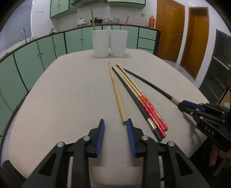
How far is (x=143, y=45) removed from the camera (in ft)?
5.08

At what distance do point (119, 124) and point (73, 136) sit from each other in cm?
7.1

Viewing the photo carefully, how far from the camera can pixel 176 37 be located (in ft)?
5.17

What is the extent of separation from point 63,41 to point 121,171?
233.0 centimetres

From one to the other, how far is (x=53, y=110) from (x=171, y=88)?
0.945ft

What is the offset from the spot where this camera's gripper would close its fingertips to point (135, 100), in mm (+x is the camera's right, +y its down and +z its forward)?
(39, -30, 37)

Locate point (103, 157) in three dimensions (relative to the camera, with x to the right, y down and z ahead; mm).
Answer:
(-15, 74, 93)

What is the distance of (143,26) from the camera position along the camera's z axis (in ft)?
4.13

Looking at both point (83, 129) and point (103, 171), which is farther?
point (83, 129)

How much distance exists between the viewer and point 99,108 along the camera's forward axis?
0.15 m

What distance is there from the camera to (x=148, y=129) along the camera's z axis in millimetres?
124

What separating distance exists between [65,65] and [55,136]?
0.29m

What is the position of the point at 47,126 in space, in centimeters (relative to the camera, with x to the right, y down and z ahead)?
(-11.7, 4.9, 11.3)

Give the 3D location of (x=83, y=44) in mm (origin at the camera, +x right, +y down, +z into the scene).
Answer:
(-719, -1215, 1626)

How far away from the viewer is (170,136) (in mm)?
112

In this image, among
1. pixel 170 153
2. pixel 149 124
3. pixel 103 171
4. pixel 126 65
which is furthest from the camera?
pixel 126 65

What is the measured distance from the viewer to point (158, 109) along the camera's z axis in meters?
0.15

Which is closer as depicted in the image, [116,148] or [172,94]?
[116,148]

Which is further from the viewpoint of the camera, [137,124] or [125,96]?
[125,96]

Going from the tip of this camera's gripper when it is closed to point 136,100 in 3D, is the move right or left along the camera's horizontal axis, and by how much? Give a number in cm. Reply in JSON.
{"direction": "right", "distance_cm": 3.9}

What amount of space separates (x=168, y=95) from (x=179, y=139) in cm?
10.6

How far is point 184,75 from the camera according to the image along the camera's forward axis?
149.2 centimetres

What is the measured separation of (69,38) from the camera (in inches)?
58.92

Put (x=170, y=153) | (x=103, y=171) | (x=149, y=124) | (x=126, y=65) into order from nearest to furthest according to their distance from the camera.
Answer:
(x=170, y=153) → (x=103, y=171) → (x=149, y=124) → (x=126, y=65)

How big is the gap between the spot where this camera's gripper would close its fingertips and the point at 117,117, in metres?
0.01

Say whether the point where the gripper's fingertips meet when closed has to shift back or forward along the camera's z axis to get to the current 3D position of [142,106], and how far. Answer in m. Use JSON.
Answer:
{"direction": "forward", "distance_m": 0.021}

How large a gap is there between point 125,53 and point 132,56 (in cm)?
5.3
